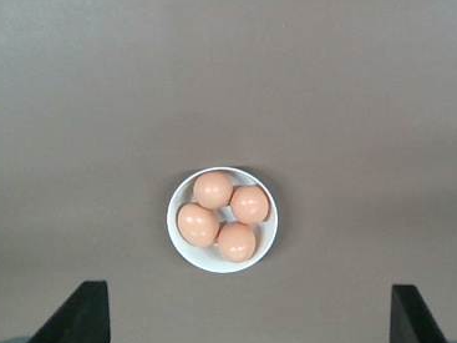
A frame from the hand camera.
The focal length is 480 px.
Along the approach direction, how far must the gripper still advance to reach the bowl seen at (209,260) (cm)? around 35.6 cm
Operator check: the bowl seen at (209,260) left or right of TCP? left
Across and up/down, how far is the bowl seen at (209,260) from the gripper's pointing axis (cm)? left: 7.0 cm and down: 13.8 cm
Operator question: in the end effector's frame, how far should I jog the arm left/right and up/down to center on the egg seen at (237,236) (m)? left: 0.038 m and down: 0.106 m
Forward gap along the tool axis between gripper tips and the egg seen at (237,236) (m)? around 0.343 m
